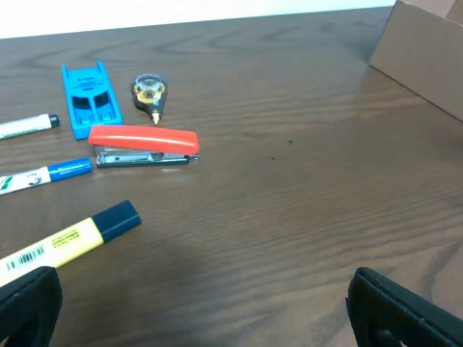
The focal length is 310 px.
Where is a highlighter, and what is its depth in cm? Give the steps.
Location: (91, 232)
Edge pixels: (53, 235), (66, 262)
Span in the image = √((66 − 53)² + (262 − 235)²) = 30 px
Actual span ≈ 2.3 cm
Depth = focal length × actual span ÷ span in the image = 310 × 2.3 ÷ 30 = 23.8 cm
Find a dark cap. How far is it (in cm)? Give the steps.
Location: (117, 220)
Edge pixels: (98, 229), (136, 211)
Span in the image = √((136 − 98)² + (229 − 211)²) = 42 px
Actual span ≈ 3.2 cm
Depth = focal length × actual span ÷ span in the image = 310 × 3.2 ÷ 42 = 23.6 cm
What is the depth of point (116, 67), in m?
0.45
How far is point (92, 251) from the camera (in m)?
0.25
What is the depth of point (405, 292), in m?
0.07
